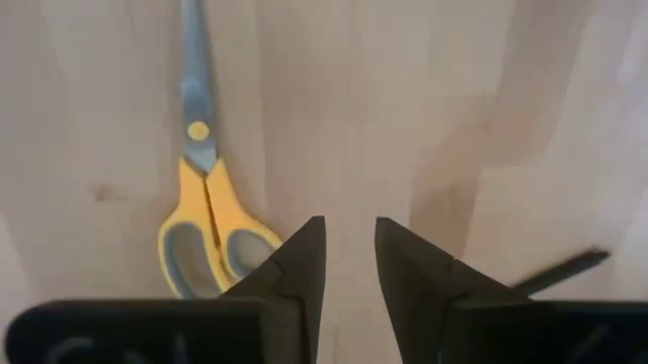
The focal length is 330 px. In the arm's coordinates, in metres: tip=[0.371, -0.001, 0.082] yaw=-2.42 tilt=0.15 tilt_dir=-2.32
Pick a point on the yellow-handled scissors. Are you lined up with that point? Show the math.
Yellow-handled scissors: pixel (206, 187)
Going straight down, the gripper lands at: (318, 161)
Offset right in the image ~ -0.064 m
Offset up in the image ~ -0.013 m
Image right, in the arm's axes = (cos(yaw), sin(yaw)) = (cos(-2.42), sin(-2.42)) = (-0.751, -0.661)
Image up, in the arm's axes = (-sin(yaw), cos(yaw)) = (0.661, -0.751)
Move = offset right * image right + offset up * image up = -0.064 * (-0.751, -0.661) + (-0.013) * (0.661, -0.751) = (0.039, 0.052) m
Goal = tip + move = (0.371, -0.001) + (0.039, 0.052) = (0.410, 0.051) m
Distance to move = sqrt(0.039**2 + 0.052**2) = 0.065 m
Lined up (within 0.02 m)? 0.065 >= 0.02, so no
